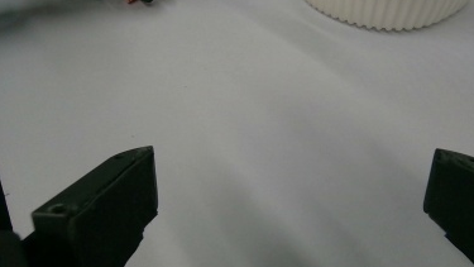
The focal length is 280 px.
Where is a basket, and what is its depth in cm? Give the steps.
Position in the image: (386, 4)
Edges: (311, 6), (464, 6)
Size in pixels = 464 - 311 = 153 px
True size ≈ 11.3 cm
Depth = focal length · true size / size in pixels = 280 · 11.3 / 153 = 20.7 cm
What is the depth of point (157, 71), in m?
0.220
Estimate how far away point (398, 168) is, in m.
0.148
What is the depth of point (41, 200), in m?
0.168
